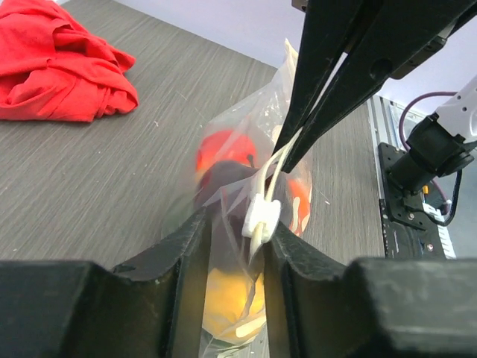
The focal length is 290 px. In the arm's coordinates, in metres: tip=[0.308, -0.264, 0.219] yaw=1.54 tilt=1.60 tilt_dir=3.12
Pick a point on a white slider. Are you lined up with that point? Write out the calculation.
White slider: at (261, 216)
Where the gripper would land if it went straight down: (187, 322)
Gap right in the image ≈ 0.005 m
Gap up in the image ≈ -0.019 m, after correcting for the viewing angle (in raw pixels, the point is above the landing spot)
Image right, in the arm's axes = (cos(yaw), sin(yaw)) = (cos(1.54), sin(1.54)) = (0.031, 1.000)
Image up, in the arm's axes = (-sin(yaw), cos(yaw)) = (-1.000, 0.031)
Move = gap right × image right + gap up × image up = 0.005 × (0.031, 1.000) + (-0.019) × (-1.000, 0.031) = (0.019, 0.004) m
New position = tip + move = (0.308, -0.264) + (0.019, 0.004) = (0.327, -0.260) m
Distance to move = √(0.019² + 0.004²) = 0.019 m
Lined up (within 0.02 m)? 0.019 < 0.02, so yes
